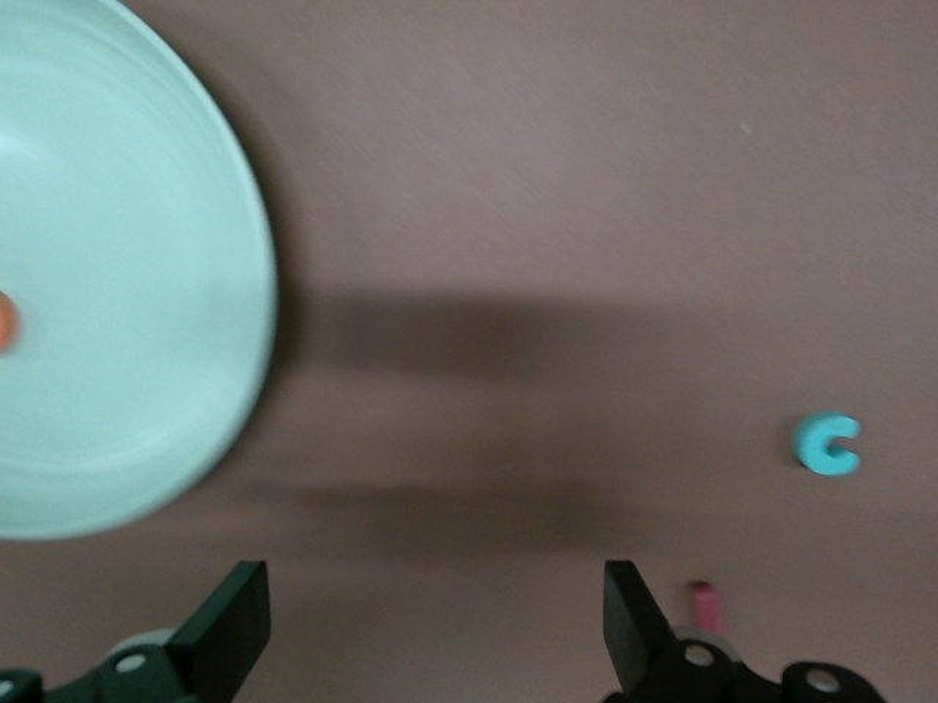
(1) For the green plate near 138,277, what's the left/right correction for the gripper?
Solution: Left 114 millimetres.
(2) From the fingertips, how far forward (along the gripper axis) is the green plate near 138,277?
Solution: 53 millimetres.
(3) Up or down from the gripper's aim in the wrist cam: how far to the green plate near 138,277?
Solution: Up 88 millimetres.
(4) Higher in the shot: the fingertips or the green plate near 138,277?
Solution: The green plate near 138,277.
